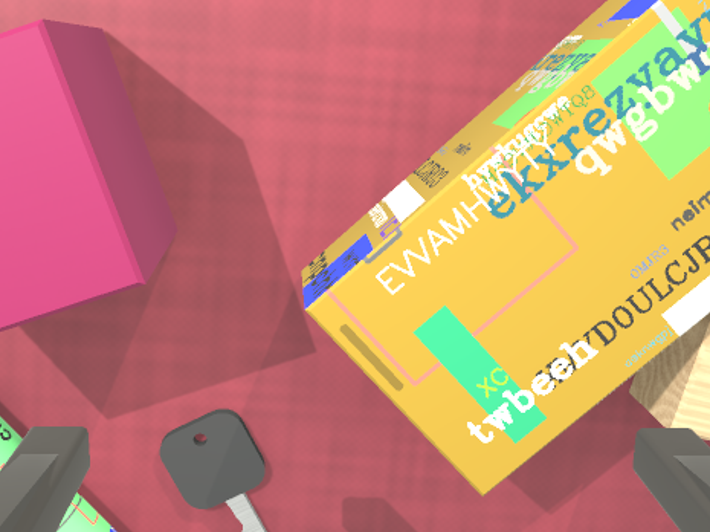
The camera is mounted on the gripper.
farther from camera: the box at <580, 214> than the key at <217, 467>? no
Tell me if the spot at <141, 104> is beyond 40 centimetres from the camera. no
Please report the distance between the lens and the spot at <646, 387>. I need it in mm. 242 millimetres, roughly.
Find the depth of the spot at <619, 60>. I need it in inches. It's 7.4 inches away.
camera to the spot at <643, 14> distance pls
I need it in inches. The depth is 7.4 inches.
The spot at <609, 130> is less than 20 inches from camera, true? yes
